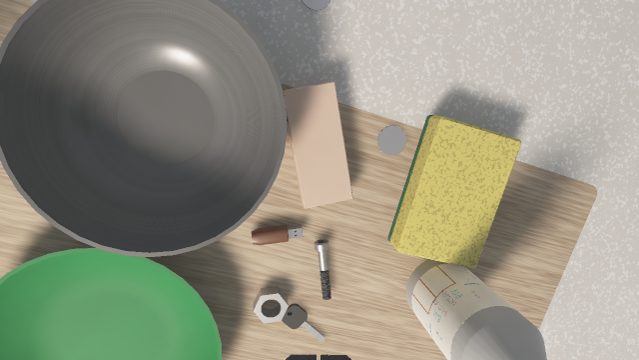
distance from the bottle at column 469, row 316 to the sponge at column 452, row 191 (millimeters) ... 97
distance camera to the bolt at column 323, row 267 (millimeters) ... 346
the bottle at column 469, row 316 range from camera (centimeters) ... 28.6
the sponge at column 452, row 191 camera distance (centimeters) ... 32.9
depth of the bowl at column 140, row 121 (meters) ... 0.304
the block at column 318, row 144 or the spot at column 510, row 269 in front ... block at column 318, row 144
